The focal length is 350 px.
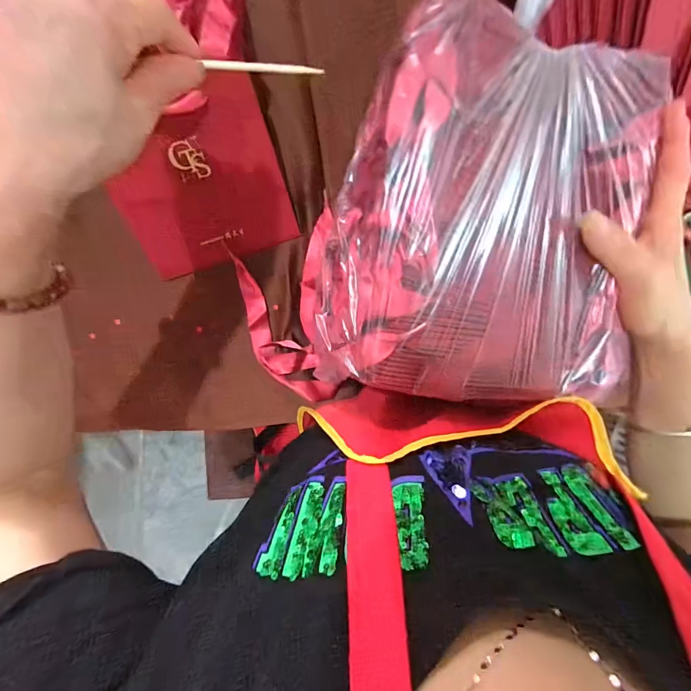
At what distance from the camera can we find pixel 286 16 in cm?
32.5

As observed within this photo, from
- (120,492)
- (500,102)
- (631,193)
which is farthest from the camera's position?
(120,492)

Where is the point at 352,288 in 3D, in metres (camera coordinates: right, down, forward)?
(0.005, -0.039, 0.236)

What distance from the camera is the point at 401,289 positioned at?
0.218 meters

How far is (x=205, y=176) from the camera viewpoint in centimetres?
30.6

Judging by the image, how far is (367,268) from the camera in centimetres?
22.7

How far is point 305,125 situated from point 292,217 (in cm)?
8.8

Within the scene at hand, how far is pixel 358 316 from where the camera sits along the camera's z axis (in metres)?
0.233

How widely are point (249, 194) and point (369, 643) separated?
1.095 feet

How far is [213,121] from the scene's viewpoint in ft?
0.931

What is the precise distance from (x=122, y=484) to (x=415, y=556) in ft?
3.177

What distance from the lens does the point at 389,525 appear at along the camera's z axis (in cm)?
17.8

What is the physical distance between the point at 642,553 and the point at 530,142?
9.02 inches

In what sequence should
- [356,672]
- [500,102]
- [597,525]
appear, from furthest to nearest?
[500,102] → [597,525] → [356,672]

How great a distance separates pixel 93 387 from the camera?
1.129 feet

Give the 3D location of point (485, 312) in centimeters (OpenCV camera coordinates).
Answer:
(9.3, -2.2, 23.2)

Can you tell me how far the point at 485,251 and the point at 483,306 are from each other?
0.035 meters

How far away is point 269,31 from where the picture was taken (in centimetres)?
32.3

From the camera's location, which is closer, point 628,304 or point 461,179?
point 461,179

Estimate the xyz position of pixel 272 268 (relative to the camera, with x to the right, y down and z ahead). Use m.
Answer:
(-0.074, -0.078, 0.352)

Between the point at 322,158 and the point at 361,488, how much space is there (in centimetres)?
30.4

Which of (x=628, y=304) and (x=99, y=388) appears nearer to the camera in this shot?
(x=628, y=304)

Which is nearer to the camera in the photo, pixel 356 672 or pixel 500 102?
pixel 356 672
